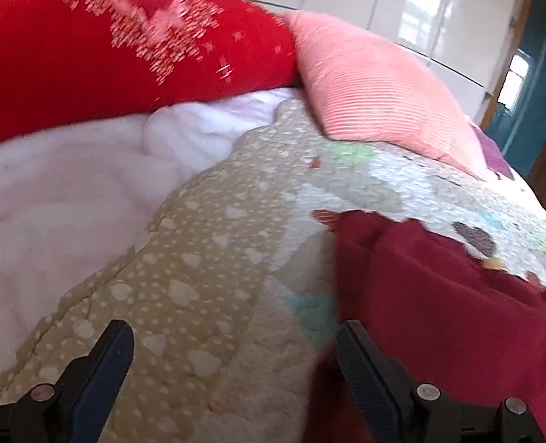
Let me know the depth of the bright red cushion at (21, 57). Measure in centimeters.
Maybe 20.4 centimeters.
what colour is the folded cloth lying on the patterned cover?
dark red, kind of maroon
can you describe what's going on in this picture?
it looks like a close-up of a bed or couch with a patterned cover, with cushions at the back and a folded cloth lying on top. dark gripper fingers poke in from the bottom edge. there's a bright area at the top right that could be a window.
What's the z-distance of the spot at (194, 262) from the camera in centimeters?
20.6 centimeters from the camera.
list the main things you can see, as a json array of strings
["red cushion with white embroidery", "pink pillow", "white pillow or bedding", "floral patterned cover", "dark red folded cloth", "black gripper fingers"]
